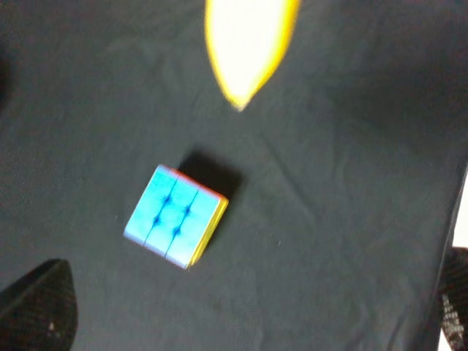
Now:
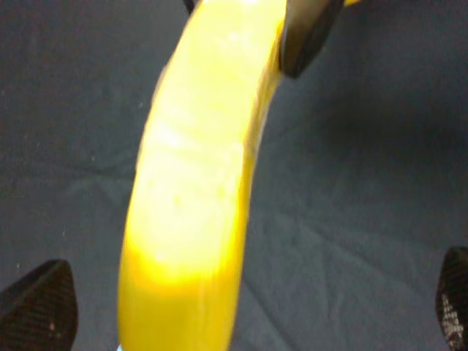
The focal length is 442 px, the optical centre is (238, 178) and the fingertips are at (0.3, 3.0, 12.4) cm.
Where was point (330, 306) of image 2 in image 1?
[336, 163]
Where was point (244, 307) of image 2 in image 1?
[262, 159]
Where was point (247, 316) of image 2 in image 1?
[263, 168]
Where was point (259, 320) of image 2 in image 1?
[273, 172]
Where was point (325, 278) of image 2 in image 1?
[333, 141]
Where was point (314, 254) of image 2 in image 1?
[327, 118]
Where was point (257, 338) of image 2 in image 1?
[269, 185]
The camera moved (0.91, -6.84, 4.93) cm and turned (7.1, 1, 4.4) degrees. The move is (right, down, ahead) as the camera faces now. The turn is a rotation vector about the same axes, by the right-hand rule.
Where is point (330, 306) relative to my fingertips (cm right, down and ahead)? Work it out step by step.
Match in image 1: (336, 163)
Lens distortion: small
Corrected for the turn = (336, 163) rotated by (-7.1, -1, -4.4) degrees = (329, 211)
Parallax in y = 211 - 306 = -95 px
Pixels from centre = 211 - 178 = 33 px
Depth = (focal length · move down - pixels from centre · move ahead) / parallax = (442 · (-6.84) - 33 · 4.93) / (-95) = (-3023.28 - 162.69) / (-95) = -3185.97 / (-95) = 33.5 cm
Right of the camera = (x - centre x) · depth / focal length = (330 - 238) · 33.5 / 442 = 7.0 cm
Down from the camera = (y - centre y) · depth / focal length = (306 - 178) · 33.5 / 442 = 9.7 cm
Offset = (right, down, depth) - fingertips = (7.0, 9.7, 33.5) - (0.3, 3.0, 12.4) = (6.7, 6.7, 21.1) cm
Is that point where the fingertips would close? no
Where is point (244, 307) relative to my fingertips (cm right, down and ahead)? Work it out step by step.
Match in image 1: (262, 159)
Lens distortion: small
Corrected for the turn = (262, 159) rotated by (-7.1, -1, -4.4) degrees = (255, 212)
Parallax in y = 212 - 307 = -95 px
Pixels from centre = 212 - 178 = 34 px
Depth = (focal length · move down - pixels from centre · move ahead) / parallax = (442 · (-6.84) - 34 · 4.93) / (-95) = (-3023.28 - 167.62) / (-95) = -3190.9 / (-95) = 33.6 cm
Right of the camera = (x - centre x) · depth / focal length = (244 - 238) · 33.6 / 442 = 0.5 cm
Down from the camera = (y - centre y) · depth / focal length = (307 - 178) · 33.6 / 442 = 9.8 cm
Offset = (right, down, depth) - fingertips = (0.5, 9.8, 33.6) - (0.3, 3.0, 12.4) = (0.2, 6.8, 21.2) cm
Is that point where the fingertips would close? no
